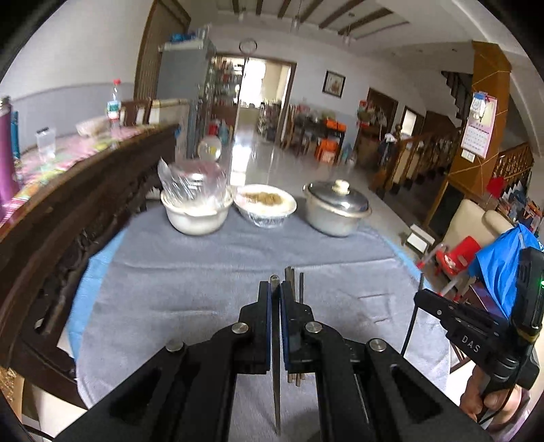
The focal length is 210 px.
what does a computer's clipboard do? it temporarily holds whatever you copy or cut so you can paste it somewhere else.
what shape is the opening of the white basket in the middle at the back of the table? round
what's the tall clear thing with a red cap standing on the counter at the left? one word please bottle
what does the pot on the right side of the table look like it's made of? it looks like it's made of shiny metal.
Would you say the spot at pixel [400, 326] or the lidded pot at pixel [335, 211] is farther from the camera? lidded pot at pixel [335, 211]
